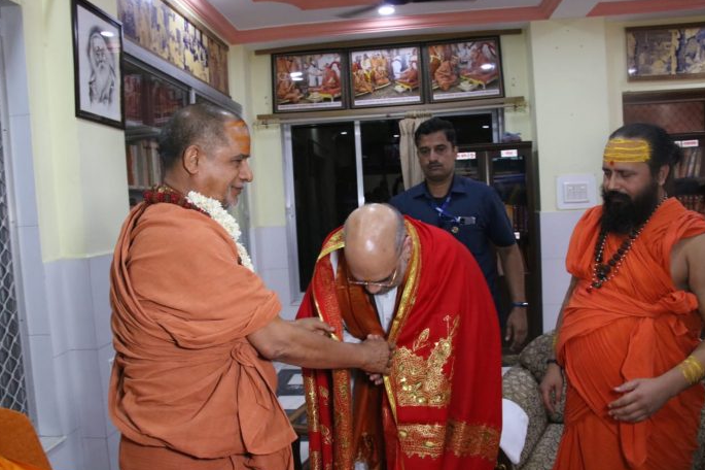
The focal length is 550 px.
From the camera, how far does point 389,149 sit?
5.83 m

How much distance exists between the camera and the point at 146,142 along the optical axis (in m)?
3.85

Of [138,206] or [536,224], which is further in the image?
[536,224]

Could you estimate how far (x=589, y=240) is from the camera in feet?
5.99

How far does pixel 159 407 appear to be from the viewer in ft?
4.65

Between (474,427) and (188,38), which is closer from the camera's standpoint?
(474,427)

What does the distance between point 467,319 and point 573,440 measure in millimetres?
548

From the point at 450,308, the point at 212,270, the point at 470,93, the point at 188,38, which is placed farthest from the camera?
the point at 470,93

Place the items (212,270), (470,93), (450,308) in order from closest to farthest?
(212,270)
(450,308)
(470,93)

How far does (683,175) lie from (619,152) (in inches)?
163

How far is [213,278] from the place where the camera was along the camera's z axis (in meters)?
1.35

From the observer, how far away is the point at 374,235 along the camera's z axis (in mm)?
1492

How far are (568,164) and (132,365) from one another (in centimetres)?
473

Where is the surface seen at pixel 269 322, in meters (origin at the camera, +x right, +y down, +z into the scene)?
(-0.22, 0.23, 1.45)

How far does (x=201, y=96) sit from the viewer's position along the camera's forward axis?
4.71m

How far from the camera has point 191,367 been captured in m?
1.42

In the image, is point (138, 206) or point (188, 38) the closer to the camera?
point (138, 206)

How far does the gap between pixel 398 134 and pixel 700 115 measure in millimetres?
2999

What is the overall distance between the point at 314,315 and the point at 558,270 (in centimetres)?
417

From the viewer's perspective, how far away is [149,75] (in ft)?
12.9

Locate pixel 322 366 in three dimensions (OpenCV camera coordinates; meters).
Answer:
(-0.08, 0.37, 1.56)

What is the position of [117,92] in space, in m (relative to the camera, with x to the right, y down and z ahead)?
(-1.33, -0.81, 3.12)

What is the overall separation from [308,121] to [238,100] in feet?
2.39
